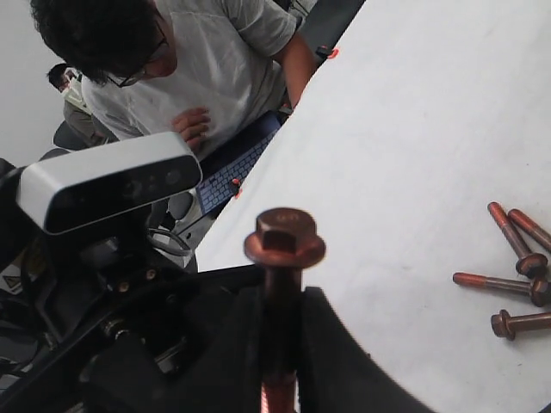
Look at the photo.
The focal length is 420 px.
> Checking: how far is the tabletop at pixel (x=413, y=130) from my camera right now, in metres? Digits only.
0.48
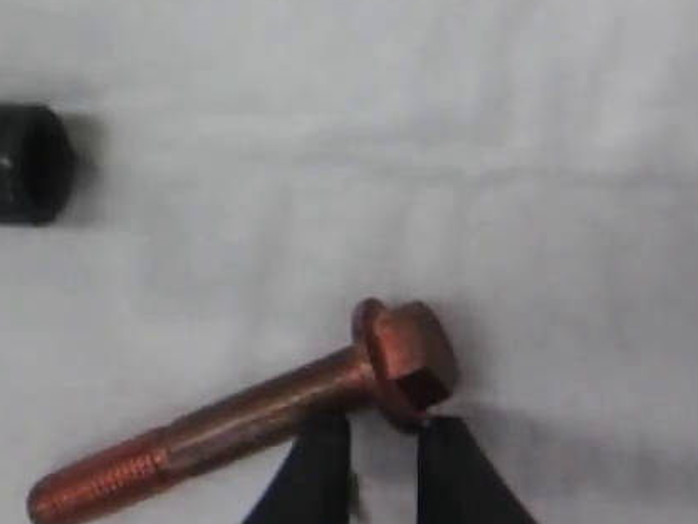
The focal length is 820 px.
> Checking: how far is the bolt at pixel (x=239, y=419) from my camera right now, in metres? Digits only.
0.13
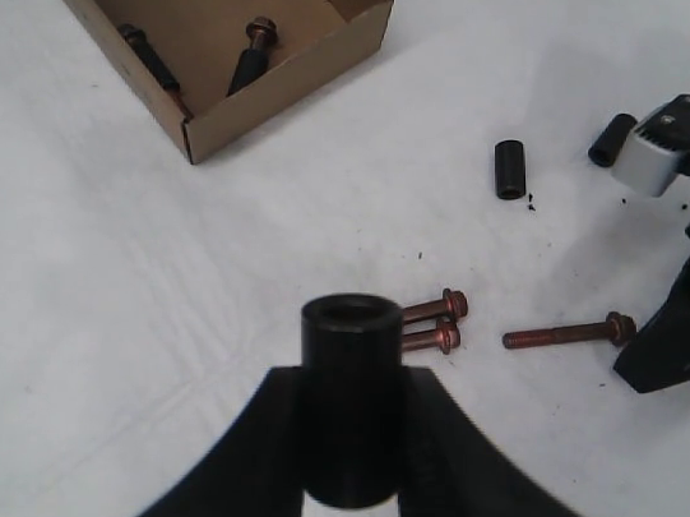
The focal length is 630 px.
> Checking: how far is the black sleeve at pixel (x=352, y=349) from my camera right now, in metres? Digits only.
0.10
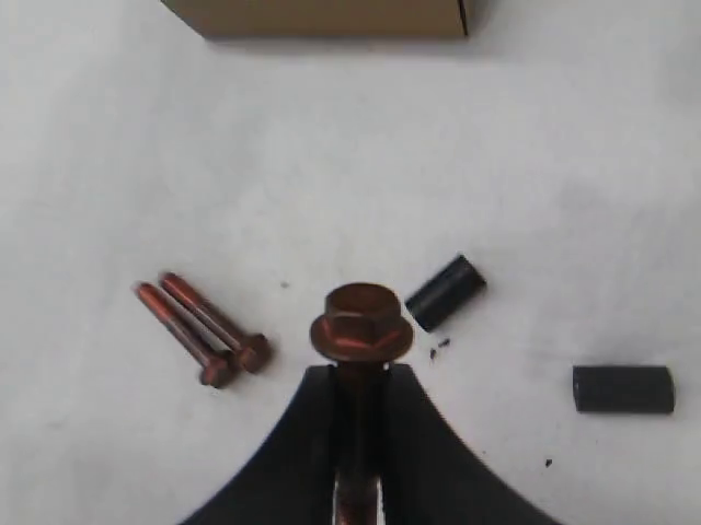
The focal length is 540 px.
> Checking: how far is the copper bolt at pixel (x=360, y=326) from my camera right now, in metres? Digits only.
0.09
